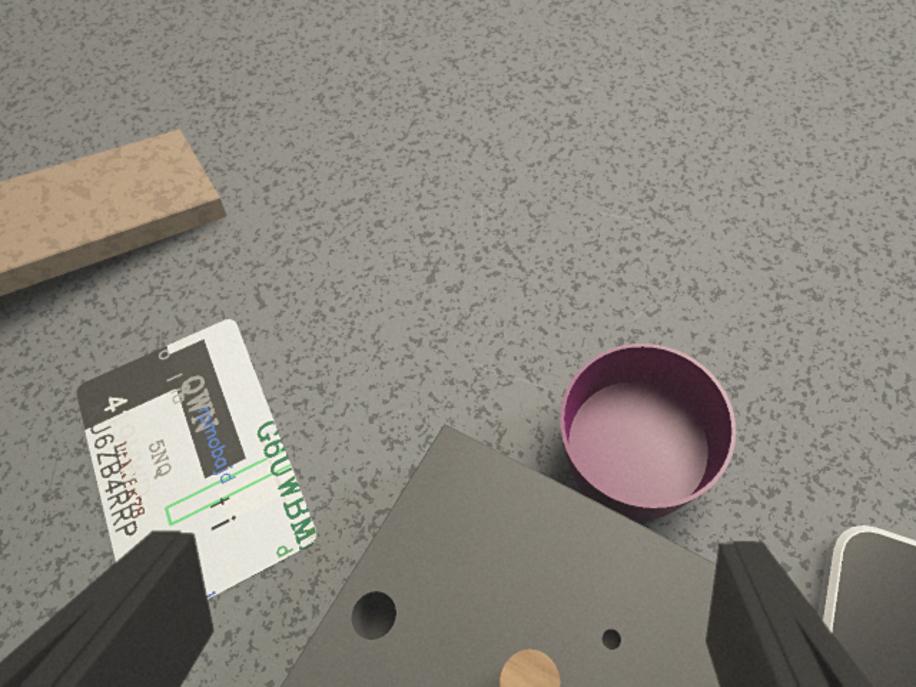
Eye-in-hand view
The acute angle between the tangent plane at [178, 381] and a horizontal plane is 0 degrees.
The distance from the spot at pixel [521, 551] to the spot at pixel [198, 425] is 11.5 centimeters.
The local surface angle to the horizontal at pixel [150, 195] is 9 degrees.
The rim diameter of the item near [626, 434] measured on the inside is 4.5 centimeters.
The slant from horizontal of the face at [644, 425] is 0 degrees.
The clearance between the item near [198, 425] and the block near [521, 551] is 2.2 centimeters.
